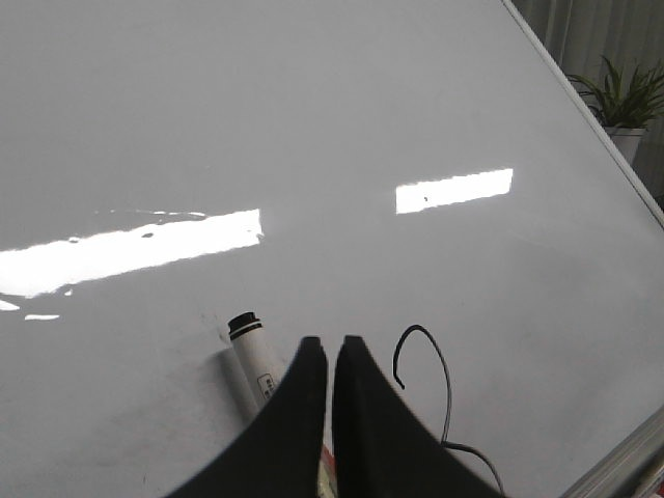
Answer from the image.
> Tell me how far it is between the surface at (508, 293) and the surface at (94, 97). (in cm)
28.6
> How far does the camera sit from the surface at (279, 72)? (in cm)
35.8
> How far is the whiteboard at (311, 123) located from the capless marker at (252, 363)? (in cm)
17.8
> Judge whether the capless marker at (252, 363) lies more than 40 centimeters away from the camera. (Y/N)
N.
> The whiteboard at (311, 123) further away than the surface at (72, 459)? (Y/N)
Y.
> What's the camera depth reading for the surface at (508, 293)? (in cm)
35.6
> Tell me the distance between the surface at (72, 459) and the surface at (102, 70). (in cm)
20.1
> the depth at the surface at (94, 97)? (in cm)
27.7
